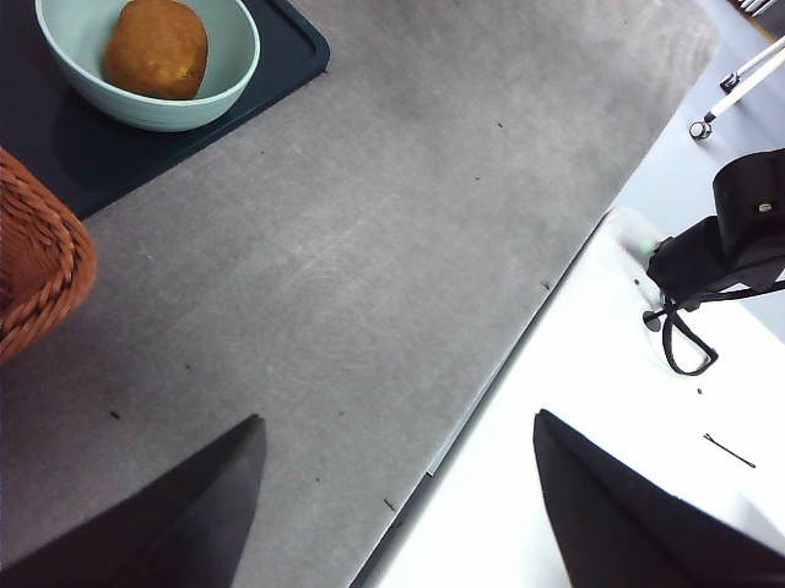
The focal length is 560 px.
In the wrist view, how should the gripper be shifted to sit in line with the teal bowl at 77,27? 20.1 centimetres to the left and 10.5 centimetres up
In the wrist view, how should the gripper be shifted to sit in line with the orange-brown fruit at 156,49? 14.6 centimetres to the left and 9.1 centimetres up
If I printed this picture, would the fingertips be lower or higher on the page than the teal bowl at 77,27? lower
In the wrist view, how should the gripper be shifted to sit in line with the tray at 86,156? 19.0 centimetres to the left and 3.1 centimetres up
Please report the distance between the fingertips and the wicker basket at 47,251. 21.7 centimetres
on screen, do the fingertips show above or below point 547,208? below
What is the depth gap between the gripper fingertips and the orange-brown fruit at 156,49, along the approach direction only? 25.6 centimetres
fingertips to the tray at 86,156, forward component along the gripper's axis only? 23.9 centimetres
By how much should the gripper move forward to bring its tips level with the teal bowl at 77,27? 27.5 centimetres
